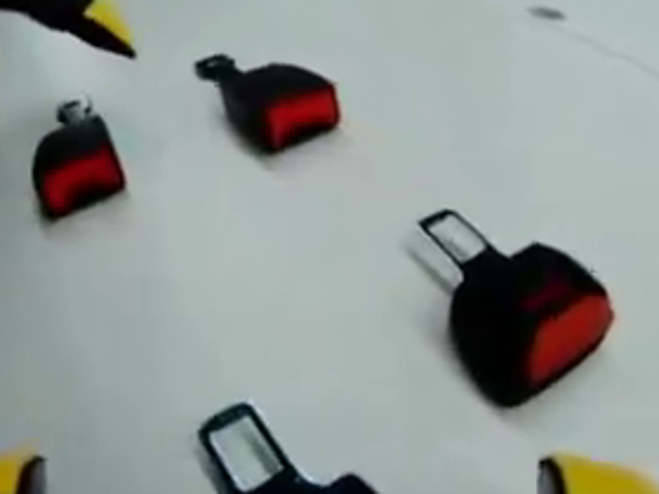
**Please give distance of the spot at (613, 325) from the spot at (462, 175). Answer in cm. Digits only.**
11.0

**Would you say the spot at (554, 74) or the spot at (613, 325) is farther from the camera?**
spot at (554, 74)

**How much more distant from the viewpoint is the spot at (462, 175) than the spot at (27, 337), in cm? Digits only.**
6.0

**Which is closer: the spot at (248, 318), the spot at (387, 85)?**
spot at (248, 318)

